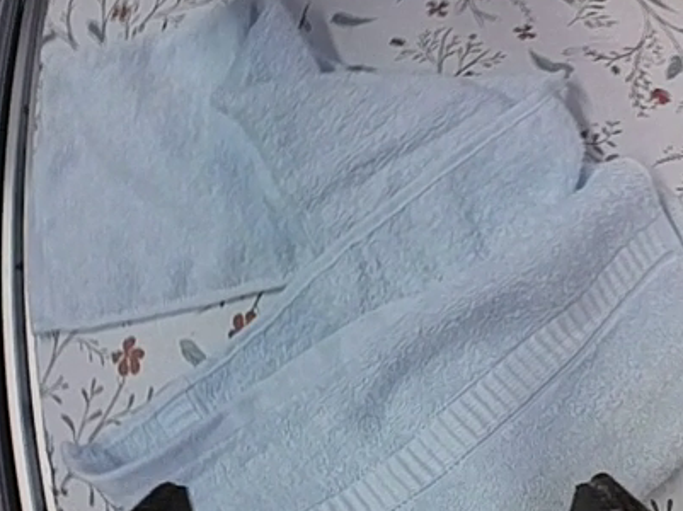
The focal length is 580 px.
**The point at (70, 477) is how far from the camera? (Unit: cm)**
25.6cm

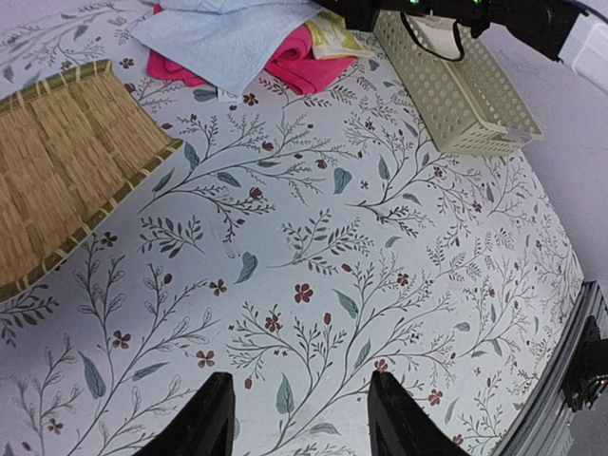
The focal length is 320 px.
**The point at (553, 206) is how far from the camera? (Unit: cm)**
54.0cm

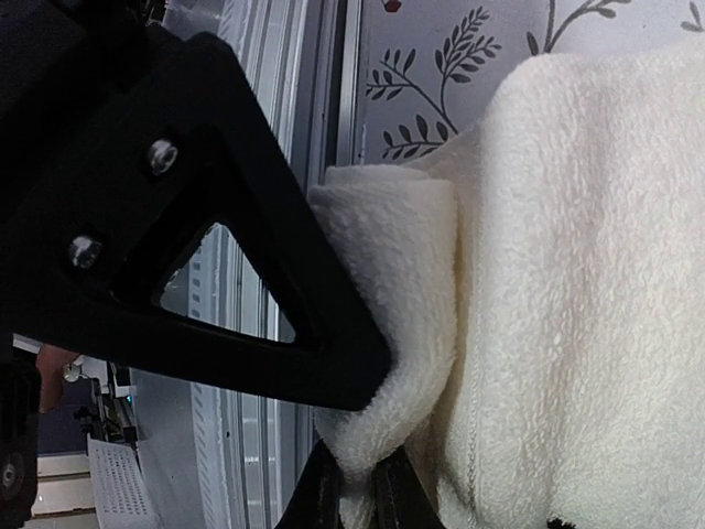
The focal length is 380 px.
**The point at (442, 475) is how far from the camera? (Unit: cm)**
8.2cm

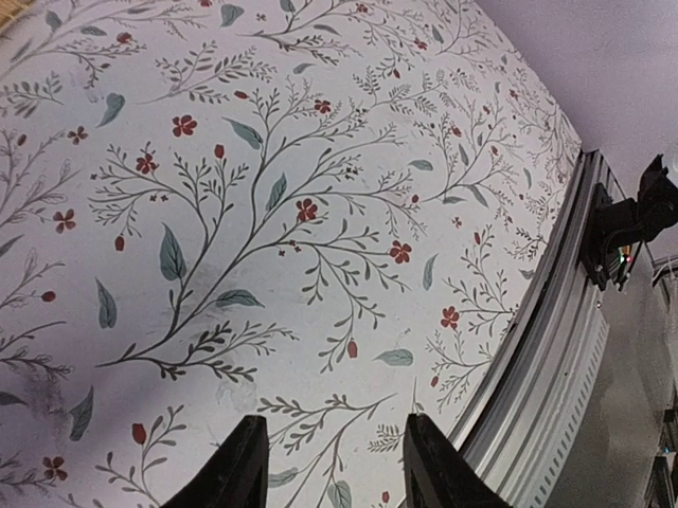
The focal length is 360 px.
**The point at (352, 18) is how far from the camera? (Unit: cm)**
30.7cm

